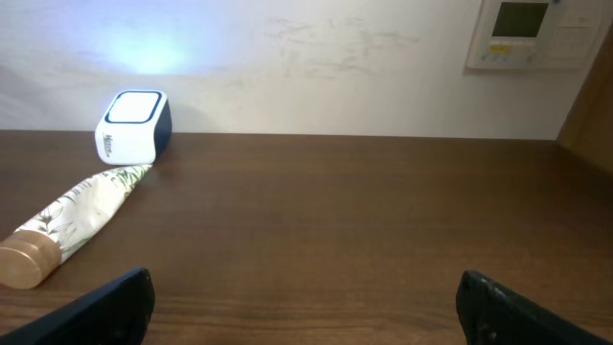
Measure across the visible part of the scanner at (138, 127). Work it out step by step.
Real span ≈ 11.3 cm
Edge pixels: (97, 127), (170, 127)
Span in pixels = 170 − 97 = 73 px
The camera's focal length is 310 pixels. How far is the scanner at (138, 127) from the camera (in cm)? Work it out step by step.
Depth = focal length × real span / span in pixels = 310 × 11.3 / 73 = 48.0 cm
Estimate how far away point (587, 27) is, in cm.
54.0
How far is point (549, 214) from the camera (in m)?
0.427
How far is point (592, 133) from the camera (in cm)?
58.5
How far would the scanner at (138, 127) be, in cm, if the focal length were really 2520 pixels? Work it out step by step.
Depth = focal length × real span / span in pixels = 2520 × 11.3 / 73 = 390.1 cm
